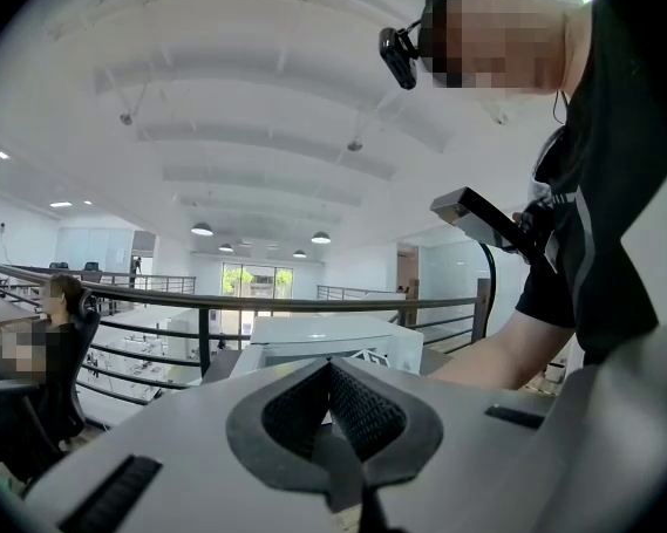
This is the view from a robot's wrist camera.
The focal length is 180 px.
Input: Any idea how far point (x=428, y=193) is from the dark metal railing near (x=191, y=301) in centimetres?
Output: Roughly 384 centimetres.
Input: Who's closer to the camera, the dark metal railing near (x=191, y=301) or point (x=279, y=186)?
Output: The dark metal railing near (x=191, y=301).
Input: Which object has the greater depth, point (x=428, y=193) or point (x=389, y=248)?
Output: Point (x=389, y=248).
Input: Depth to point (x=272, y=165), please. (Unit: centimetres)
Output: Roughly 358 centimetres.
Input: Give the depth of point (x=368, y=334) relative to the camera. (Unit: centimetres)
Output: Roughly 46 centimetres.
